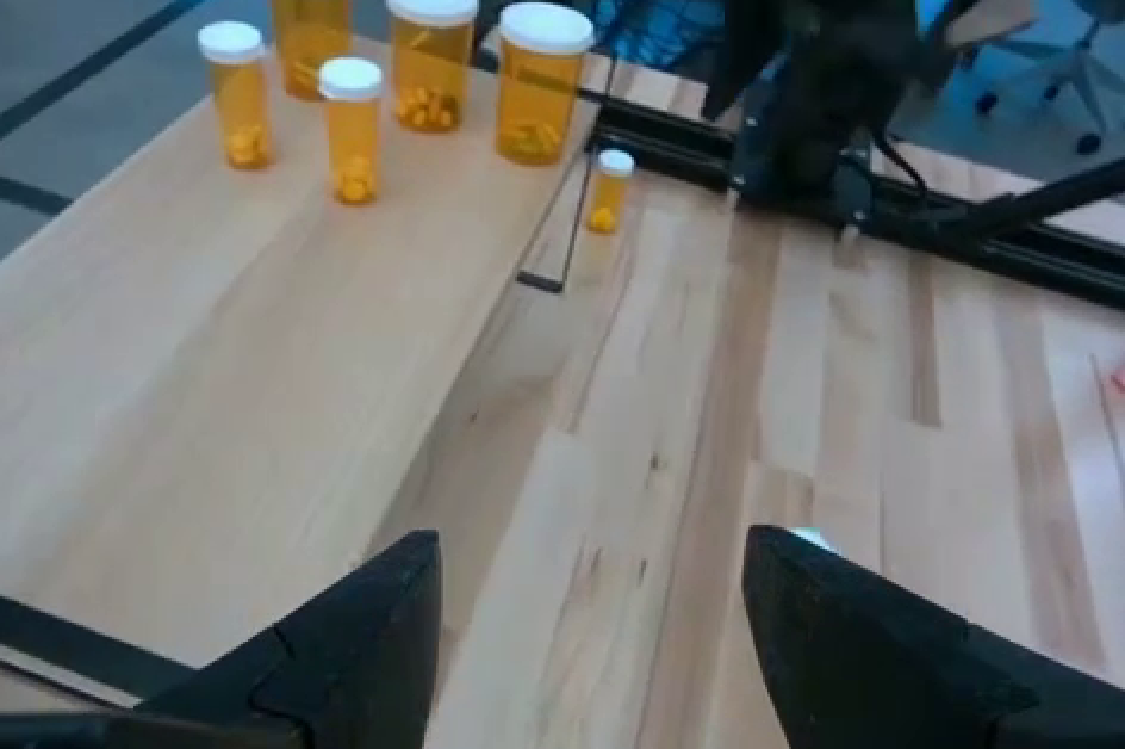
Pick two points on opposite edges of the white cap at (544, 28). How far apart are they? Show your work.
Actual size ~ 4.6 cm
Edges: (499, 28), (592, 28)
Apparent size = 592 - 499 = 93 px
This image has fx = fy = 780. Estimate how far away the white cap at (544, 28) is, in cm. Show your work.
Distance from the camera = focal length * actual size / apparent size = 780 * 4.6 / 93 = 38.6 cm
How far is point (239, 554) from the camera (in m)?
0.251
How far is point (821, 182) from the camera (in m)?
0.672
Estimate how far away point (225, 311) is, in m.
0.317
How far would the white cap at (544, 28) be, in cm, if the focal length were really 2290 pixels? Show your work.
Distance from the camera = focal length * actual size / apparent size = 2290 * 4.6 / 93 = 113.3 cm
